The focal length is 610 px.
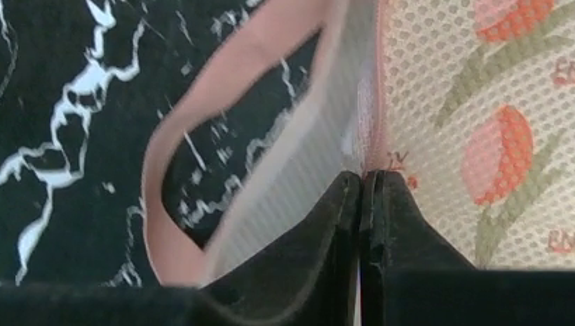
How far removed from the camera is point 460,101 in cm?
17.2

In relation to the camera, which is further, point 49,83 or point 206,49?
point 49,83

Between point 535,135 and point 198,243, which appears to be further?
point 198,243

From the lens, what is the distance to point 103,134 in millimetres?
259

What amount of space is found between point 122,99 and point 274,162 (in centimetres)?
6.8

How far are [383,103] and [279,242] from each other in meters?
0.086

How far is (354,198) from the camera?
120 millimetres

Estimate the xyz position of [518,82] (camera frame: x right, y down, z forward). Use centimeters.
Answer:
(6.8, -2.3, 17.0)

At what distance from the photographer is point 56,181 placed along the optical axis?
0.272m

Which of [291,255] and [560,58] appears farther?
[560,58]

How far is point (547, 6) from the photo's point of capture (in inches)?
6.40

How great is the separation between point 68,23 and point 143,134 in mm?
51

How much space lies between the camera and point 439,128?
0.174m

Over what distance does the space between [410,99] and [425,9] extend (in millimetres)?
26

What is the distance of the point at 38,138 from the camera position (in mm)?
268

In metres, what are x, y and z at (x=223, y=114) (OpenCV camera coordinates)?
(-0.023, -0.019, 0.242)

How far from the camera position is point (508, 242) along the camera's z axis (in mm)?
181

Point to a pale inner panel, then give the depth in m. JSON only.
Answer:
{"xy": [265, 191], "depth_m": 0.230}
